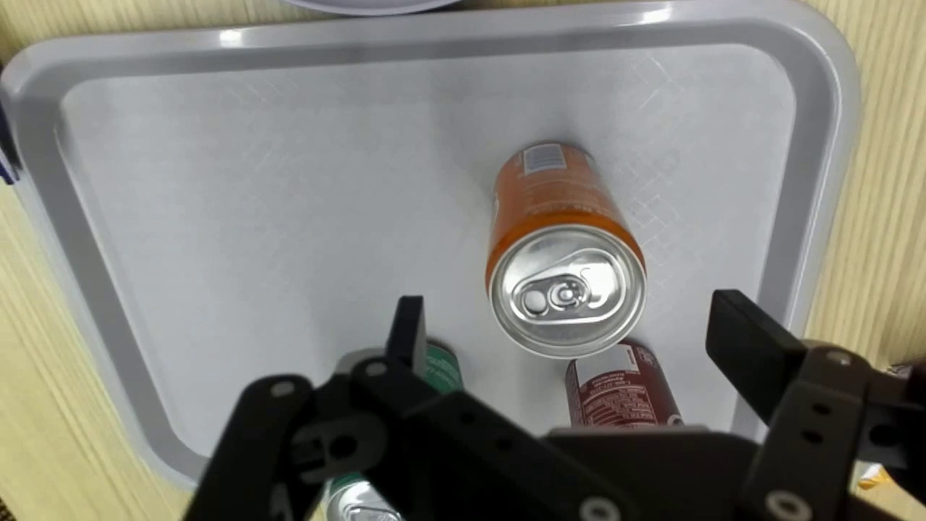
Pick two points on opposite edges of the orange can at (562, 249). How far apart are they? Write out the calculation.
True size ~ 5.2 cm
Edges: (486, 291), (622, 218)
Apparent size = sqrt((622 - 486)**2 + (291 - 218)**2) = 154 px
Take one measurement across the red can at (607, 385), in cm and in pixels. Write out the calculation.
True size ~ 5.4 cm
Edges: (567, 389), (667, 381)
Apparent size = sqrt((667 - 567)**2 + (389 - 381)**2) = 100 px
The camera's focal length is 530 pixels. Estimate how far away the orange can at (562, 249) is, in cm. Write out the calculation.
Distance from the camera = focal length * true size / apparent size = 530 * 5.2 / 154 = 17.9 cm
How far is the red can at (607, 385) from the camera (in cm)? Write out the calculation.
Distance from the camera = focal length * true size / apparent size = 530 * 5.4 / 100 = 28.6 cm
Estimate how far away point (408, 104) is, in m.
0.260
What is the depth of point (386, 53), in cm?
24.7
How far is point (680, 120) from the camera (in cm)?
25.5
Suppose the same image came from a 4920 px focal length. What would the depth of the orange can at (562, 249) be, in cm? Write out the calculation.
Distance from the camera = focal length * true size / apparent size = 4920 * 5.2 / 154 = 166.1 cm
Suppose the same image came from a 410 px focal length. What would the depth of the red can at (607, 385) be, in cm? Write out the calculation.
Distance from the camera = focal length * true size / apparent size = 410 * 5.4 / 100 = 22.1 cm
